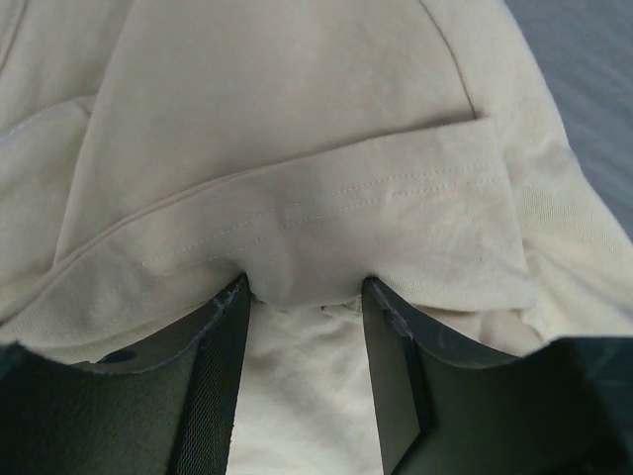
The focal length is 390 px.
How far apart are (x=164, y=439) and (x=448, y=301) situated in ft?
0.404

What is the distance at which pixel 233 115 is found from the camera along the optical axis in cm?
13.5

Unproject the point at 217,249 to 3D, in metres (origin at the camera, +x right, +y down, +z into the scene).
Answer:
(-0.036, 0.004, 0.141)

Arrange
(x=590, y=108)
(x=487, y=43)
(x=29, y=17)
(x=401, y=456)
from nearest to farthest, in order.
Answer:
(x=401, y=456) → (x=29, y=17) → (x=487, y=43) → (x=590, y=108)

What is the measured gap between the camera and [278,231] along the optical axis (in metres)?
0.144

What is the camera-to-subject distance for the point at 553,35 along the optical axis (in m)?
0.167

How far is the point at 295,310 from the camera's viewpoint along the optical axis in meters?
0.155

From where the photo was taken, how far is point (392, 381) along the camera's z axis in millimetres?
98

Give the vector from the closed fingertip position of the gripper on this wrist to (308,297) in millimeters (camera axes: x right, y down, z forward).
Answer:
(0, 4, 2)

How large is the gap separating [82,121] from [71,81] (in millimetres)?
12

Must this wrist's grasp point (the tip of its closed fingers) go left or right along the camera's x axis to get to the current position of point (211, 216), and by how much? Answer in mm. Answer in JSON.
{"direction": "left", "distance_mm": 34}

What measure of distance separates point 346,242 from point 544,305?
9.9cm

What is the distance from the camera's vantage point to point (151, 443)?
0.061 metres

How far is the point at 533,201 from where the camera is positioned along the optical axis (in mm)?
162

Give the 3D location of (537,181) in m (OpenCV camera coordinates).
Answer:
(0.091, -0.024, 0.160)

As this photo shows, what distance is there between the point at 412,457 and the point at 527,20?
6.85 inches

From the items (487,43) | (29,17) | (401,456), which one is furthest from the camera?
(487,43)

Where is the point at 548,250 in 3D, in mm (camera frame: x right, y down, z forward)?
(102, 5, 171)

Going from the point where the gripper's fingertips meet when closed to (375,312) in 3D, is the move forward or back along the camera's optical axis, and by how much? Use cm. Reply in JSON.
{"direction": "back", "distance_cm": 2.8}

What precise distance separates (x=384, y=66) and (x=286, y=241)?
75 mm

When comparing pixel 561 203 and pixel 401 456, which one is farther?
pixel 561 203

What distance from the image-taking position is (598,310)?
0.177 meters

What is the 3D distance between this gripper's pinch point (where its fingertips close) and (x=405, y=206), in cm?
4.8

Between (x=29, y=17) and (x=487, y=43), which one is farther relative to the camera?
(x=487, y=43)

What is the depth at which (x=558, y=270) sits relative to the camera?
0.172 meters

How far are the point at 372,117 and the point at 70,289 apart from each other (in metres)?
0.123
